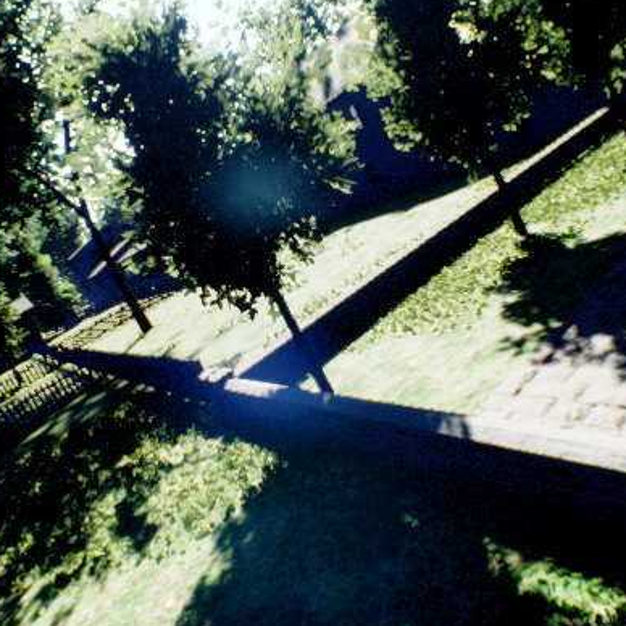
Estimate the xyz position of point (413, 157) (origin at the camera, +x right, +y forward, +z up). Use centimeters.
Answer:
(564, 2955, 899)

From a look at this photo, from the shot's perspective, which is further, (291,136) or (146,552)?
(291,136)

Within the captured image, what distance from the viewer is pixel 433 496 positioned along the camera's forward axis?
243 inches

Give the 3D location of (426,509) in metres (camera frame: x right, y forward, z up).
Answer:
(1.21, 6.01, -2.12)

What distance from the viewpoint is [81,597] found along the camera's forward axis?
7429mm

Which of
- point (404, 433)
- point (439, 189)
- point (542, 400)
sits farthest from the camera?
point (439, 189)

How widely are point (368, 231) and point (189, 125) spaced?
1674 centimetres

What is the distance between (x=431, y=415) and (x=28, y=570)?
25.0 feet

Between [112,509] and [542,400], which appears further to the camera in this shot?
[112,509]

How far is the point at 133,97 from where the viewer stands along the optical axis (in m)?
7.56

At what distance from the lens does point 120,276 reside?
2772 cm

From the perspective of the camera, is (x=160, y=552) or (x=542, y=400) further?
(x=160, y=552)

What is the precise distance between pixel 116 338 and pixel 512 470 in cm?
3057

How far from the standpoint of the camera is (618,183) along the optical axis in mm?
13612

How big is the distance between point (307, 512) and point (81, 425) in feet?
39.2

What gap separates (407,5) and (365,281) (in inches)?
251

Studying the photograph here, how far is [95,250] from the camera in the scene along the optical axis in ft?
238

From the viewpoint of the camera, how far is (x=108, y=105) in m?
7.75

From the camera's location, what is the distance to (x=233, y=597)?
6090mm

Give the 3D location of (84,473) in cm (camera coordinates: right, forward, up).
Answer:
(-537, 1192, -371)

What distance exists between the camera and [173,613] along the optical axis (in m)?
6.28

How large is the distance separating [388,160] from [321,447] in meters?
25.8

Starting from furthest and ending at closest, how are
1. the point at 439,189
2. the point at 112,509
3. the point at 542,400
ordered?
the point at 439,189 → the point at 112,509 → the point at 542,400
